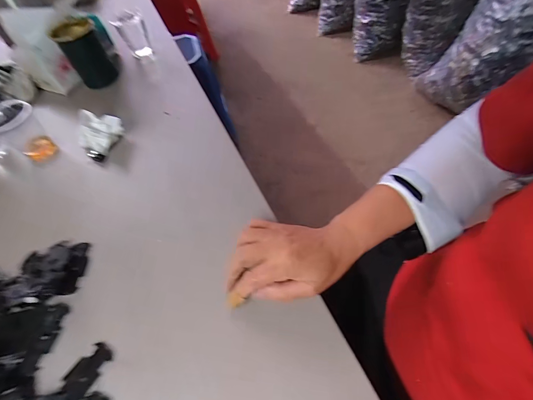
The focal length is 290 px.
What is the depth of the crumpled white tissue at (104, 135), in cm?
47.5
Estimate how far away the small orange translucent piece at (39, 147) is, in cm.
49.7
